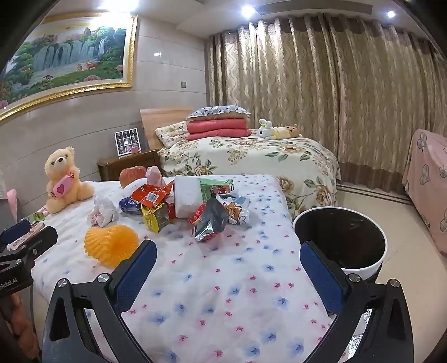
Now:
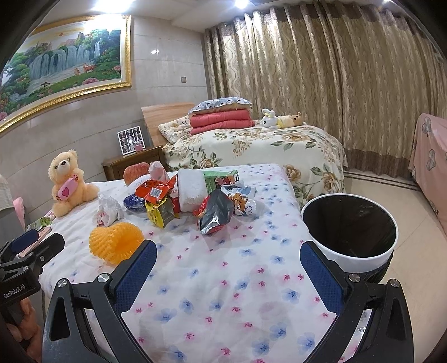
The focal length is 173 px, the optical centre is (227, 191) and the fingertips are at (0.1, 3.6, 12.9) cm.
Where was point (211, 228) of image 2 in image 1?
[205, 235]
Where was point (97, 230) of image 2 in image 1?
[93, 230]
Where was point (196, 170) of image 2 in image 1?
[192, 177]
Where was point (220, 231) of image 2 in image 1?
[214, 238]
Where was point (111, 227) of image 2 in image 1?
[107, 228]
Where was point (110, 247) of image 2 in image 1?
[106, 249]
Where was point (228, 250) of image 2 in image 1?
[221, 257]
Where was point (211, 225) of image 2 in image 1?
[205, 232]
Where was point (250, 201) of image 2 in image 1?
[244, 211]
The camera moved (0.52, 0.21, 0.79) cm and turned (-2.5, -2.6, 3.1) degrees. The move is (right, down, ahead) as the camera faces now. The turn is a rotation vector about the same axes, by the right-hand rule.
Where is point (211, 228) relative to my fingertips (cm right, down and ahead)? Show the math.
In image 1: (205, 235)
Lens distortion: small
Corrected for the turn = (205, 235) rotated by (2.5, 2.6, -3.1) degrees = (215, 228)
Parallax in x = 215 − 211 = 4 px, too small to triangulate
Estimated depth ≈ 22.4 cm
Right of the camera = (x − centre x) × depth / focal length = (211 − 227) × 22.4 / 173 = -2.1 cm
Down from the camera = (y − centre y) × depth / focal length = (228 − 191) × 22.4 / 173 = 4.8 cm
From the fingertips = (right, down, depth) − fingertips = (-2.1, 4.8, 22.4) − (0.1, 3.6, 12.9) = (-2.2, 1.2, 9.5) cm
Between the fingers? no
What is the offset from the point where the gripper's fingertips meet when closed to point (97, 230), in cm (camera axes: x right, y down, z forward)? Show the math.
In image 1: (93, 230)
Lens distortion: too large to triangulate
Estimated depth ≈ 19.4 cm
Right of the camera ≈ -18.9 cm
Down from the camera ≈ 5.6 cm
From the fingertips = (right, down, depth) − fingertips = (-18.9, 5.6, 19.4) − (0.1, 3.6, 12.9) = (-19.0, 2.0, 6.5) cm
Between the fingers? no
